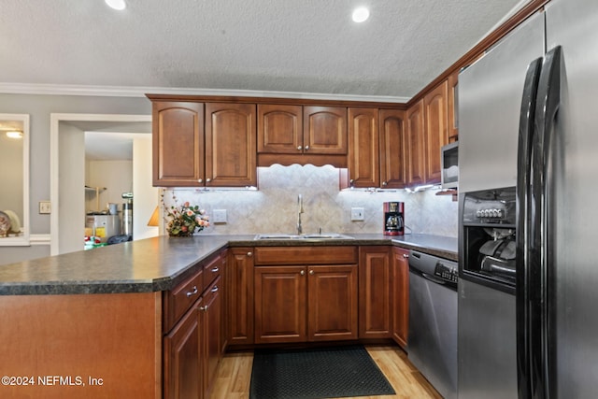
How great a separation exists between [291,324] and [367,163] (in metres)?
1.56

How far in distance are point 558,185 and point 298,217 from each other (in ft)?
7.53

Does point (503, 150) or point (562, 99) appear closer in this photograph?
point (562, 99)

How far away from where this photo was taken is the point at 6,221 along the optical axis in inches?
116

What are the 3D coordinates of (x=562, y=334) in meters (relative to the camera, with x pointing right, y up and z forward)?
(0.65, -0.33, 0.70)

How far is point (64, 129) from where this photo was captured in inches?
113

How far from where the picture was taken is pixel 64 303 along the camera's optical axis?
0.86 metres

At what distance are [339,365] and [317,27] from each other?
2.38 m

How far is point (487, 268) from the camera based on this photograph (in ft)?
3.32

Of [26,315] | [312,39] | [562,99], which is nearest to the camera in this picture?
[562,99]

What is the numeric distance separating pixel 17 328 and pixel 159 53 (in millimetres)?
2009

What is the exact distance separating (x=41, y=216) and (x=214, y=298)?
2.35 meters

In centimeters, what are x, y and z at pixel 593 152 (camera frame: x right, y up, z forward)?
(66, 11, 64)

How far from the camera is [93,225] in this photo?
6.24 metres

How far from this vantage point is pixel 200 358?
1349 mm

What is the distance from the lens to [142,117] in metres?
2.79

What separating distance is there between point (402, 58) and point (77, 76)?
2.82 metres

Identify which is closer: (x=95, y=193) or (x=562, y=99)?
(x=562, y=99)

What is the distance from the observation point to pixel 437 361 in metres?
1.67

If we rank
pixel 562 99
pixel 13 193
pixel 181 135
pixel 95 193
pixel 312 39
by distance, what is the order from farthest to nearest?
1. pixel 95 193
2. pixel 13 193
3. pixel 181 135
4. pixel 312 39
5. pixel 562 99

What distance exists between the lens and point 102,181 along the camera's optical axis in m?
7.26

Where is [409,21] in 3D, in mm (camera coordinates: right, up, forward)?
(704, 1134, 1798)
